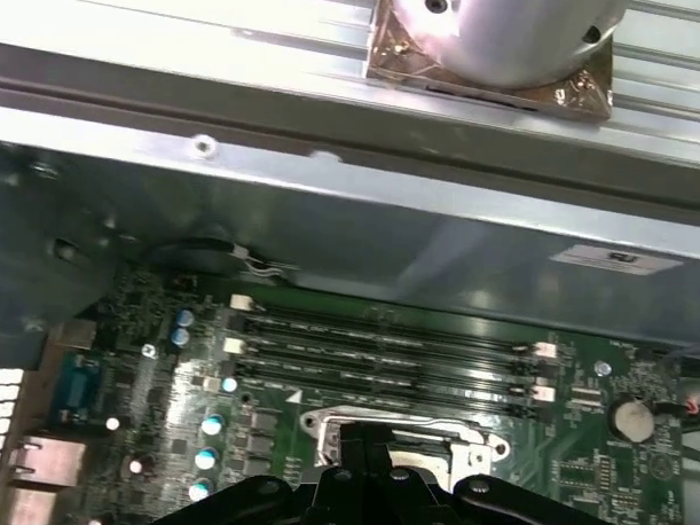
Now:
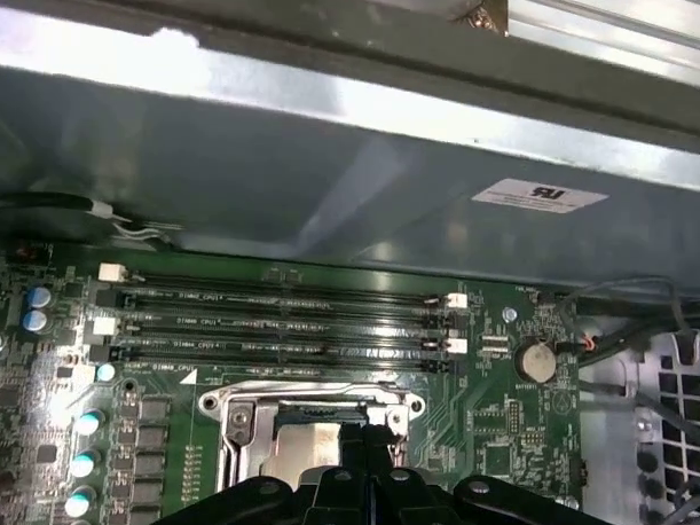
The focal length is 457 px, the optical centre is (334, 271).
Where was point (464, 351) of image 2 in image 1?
[551, 400]
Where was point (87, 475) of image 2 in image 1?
[208, 468]
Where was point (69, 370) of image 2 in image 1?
[201, 380]
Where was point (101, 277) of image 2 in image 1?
[232, 306]
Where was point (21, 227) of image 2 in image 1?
[177, 262]
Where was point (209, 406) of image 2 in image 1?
[308, 424]
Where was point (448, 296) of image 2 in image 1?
[536, 345]
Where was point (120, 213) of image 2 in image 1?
[253, 255]
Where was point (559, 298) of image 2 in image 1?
[658, 356]
